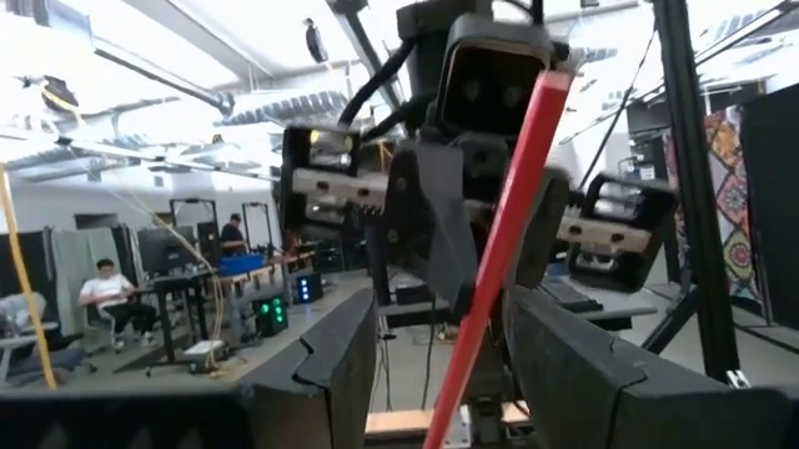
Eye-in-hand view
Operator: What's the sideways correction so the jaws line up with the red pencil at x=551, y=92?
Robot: 2.1 centimeters right
